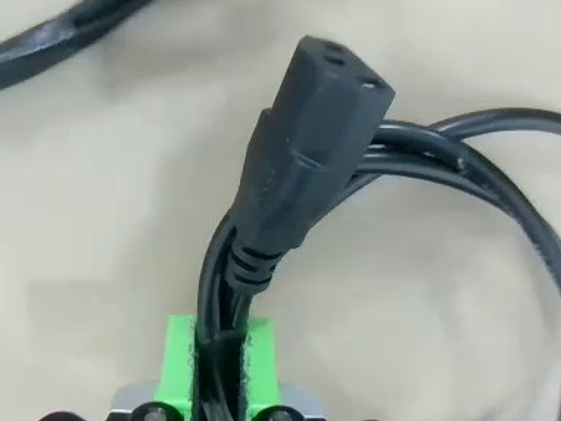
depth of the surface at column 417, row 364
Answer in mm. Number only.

180

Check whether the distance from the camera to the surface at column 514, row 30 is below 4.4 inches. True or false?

false

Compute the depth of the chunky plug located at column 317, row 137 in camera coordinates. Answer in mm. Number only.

97

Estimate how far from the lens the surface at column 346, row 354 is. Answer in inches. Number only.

7

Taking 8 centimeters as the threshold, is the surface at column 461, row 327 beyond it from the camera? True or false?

true

